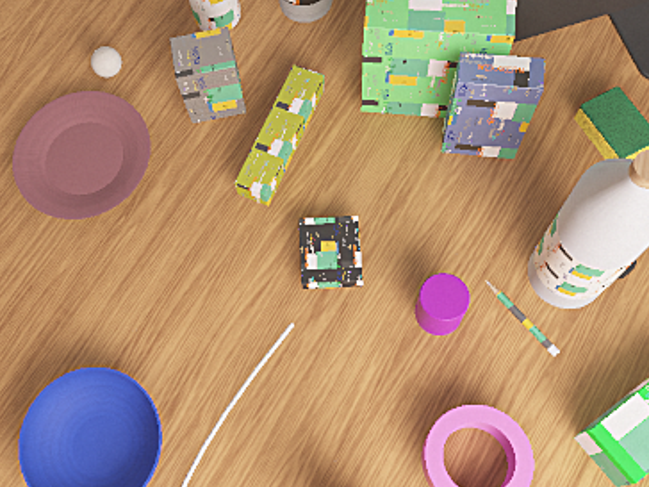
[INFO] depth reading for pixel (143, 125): 109.6 cm
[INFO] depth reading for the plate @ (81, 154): 110.1 cm
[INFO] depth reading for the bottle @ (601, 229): 79.9 cm
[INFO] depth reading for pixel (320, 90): 110.2 cm
